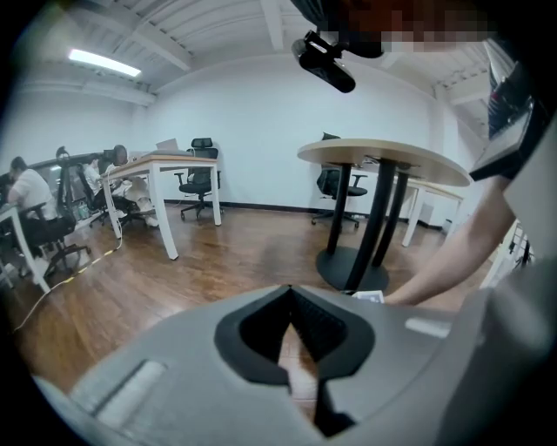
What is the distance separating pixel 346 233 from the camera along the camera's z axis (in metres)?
1.307

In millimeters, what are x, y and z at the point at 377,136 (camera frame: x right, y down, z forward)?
(1362, -1224, 1434)

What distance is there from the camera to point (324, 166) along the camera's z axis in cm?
140.8

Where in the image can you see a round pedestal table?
(383,160)

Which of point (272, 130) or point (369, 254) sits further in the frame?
point (272, 130)

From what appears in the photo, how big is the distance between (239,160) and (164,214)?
4.477ft

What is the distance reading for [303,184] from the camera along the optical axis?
70.81 inches

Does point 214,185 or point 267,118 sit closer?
point 214,185

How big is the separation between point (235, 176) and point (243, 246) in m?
1.257

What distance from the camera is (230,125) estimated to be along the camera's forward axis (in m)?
1.535

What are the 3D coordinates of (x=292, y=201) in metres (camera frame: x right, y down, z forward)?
(0.159, -0.295, 1.909)

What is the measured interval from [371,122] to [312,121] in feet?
2.808

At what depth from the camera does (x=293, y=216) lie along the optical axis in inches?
68.07

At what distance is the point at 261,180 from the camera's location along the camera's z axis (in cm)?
183.1

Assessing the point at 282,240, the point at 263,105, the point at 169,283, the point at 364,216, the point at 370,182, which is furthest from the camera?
the point at 364,216

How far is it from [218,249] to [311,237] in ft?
2.667

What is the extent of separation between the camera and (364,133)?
1448 millimetres

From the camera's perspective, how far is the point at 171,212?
166.8cm
